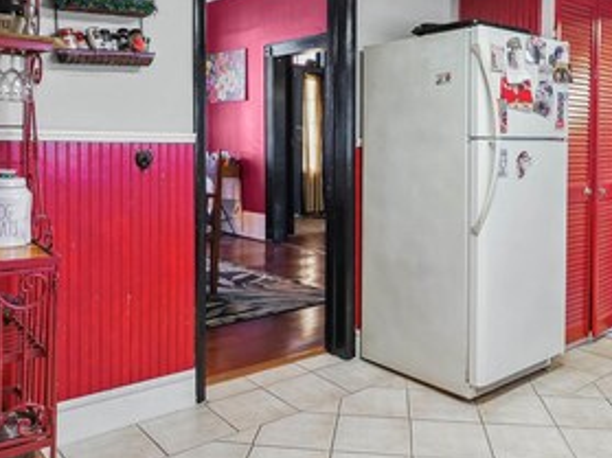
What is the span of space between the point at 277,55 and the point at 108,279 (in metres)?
3.95

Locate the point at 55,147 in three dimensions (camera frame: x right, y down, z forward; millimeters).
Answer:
(-943, -317, 2369)

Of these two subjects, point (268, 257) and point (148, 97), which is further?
point (268, 257)

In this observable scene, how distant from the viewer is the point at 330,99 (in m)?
3.36

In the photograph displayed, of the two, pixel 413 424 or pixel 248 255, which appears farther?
pixel 248 255

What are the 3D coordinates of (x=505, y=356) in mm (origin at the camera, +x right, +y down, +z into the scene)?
(935, 580, 2915)

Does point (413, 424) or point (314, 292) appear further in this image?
point (314, 292)

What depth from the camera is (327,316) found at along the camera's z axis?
3.57 meters

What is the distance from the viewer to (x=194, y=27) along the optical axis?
2659 mm

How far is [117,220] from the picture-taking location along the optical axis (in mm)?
2561

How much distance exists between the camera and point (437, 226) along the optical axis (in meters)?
2.93

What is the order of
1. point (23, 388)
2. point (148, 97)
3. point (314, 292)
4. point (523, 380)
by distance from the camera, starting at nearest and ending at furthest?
1. point (23, 388)
2. point (148, 97)
3. point (523, 380)
4. point (314, 292)

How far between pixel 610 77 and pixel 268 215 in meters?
3.85

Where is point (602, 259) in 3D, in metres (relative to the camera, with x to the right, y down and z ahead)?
(1.81, 0.18, 3.74)

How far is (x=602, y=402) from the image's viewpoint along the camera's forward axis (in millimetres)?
2867

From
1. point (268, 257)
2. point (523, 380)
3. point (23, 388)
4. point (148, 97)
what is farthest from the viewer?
point (268, 257)

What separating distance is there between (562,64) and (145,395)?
2.49m

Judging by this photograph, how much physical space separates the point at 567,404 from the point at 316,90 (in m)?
5.71

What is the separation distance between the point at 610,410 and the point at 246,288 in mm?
2717

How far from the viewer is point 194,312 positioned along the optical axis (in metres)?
2.84

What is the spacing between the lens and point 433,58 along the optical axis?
9.28ft

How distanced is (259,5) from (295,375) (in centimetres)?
400

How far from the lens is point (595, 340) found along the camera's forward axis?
374cm
